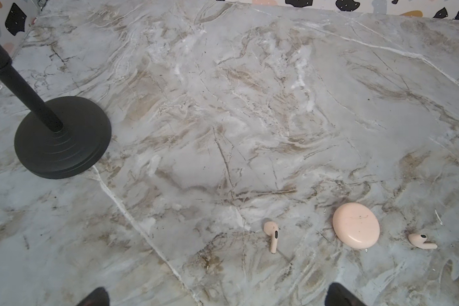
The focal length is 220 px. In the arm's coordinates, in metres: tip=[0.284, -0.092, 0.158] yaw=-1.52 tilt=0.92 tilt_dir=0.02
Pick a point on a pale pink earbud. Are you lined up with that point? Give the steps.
Pale pink earbud: pixel (271, 230)
Spot straight below the gripper: (207, 296)
Error right in the picture ≈ 0.074 m
Error up in the picture ≈ 0.063 m
Picture right, in the arm's axes = (cos(yaw), sin(yaw)) = (cos(-1.52), sin(-1.52)) = (0.051, -0.999)
Picture up, in the arm's axes = (-sin(yaw), cos(yaw)) = (0.999, 0.051)
Move = error right × picture right + error up × picture up = 0.074 × (0.051, -0.999) + 0.063 × (0.999, 0.051) = (0.067, -0.071) m
New position = tip + move = (0.284, -0.092) + (0.067, -0.071) = (0.351, -0.163) m
Distance to move = √(0.067² + (-0.071)²) = 0.098 m
Lined up (within 0.02 m)? 0.098 ≥ 0.02, so no
